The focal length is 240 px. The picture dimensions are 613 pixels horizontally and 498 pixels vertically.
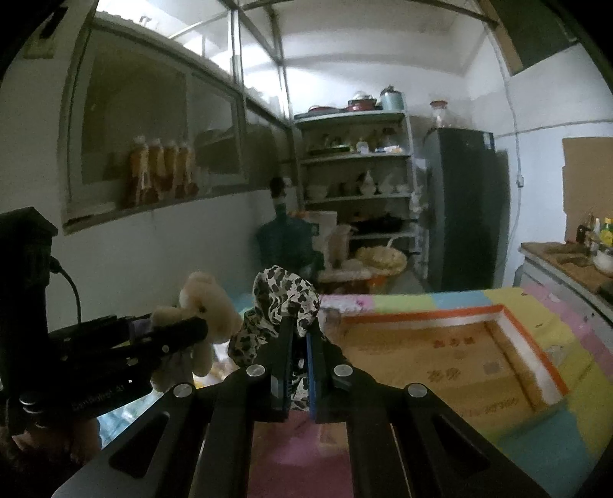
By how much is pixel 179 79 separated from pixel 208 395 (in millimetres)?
1016

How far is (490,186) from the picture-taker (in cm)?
139.5

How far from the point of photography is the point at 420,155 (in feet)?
6.256

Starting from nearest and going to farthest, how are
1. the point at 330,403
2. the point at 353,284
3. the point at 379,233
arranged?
the point at 330,403, the point at 353,284, the point at 379,233

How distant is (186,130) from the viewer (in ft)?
2.318

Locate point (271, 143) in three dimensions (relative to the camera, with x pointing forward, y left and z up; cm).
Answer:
(169.6, 24.5, 93.2)

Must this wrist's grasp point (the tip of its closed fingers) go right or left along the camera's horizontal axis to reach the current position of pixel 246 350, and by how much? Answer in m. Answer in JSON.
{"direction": "left", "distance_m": 0.036}

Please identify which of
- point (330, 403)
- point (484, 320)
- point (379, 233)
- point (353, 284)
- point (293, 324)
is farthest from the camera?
point (379, 233)

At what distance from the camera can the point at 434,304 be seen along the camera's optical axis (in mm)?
410

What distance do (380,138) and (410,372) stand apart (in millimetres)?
2201

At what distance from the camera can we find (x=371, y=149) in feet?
6.465

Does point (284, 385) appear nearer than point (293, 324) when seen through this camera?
Yes

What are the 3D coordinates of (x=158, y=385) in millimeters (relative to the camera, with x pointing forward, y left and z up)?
(130, 103, -90)

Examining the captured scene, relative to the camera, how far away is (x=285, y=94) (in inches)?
77.88

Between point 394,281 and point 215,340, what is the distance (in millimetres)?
1156

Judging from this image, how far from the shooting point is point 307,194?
198.3cm

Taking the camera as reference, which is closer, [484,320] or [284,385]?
[284,385]

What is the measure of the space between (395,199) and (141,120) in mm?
2059

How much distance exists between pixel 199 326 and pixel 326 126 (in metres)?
2.269

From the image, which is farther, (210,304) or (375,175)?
(375,175)

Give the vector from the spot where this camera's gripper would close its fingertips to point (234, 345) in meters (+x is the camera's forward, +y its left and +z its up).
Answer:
(0.016, 0.046, -0.019)

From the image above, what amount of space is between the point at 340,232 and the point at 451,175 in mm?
1024

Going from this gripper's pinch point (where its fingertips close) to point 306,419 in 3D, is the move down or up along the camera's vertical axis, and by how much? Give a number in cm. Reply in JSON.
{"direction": "down", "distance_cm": 13.7}

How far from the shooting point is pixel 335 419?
0.065m

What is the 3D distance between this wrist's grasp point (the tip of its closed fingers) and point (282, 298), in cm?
2.0

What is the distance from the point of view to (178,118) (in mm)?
656

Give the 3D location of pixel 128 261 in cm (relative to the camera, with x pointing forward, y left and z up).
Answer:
(43.0, 39.1, -0.1)
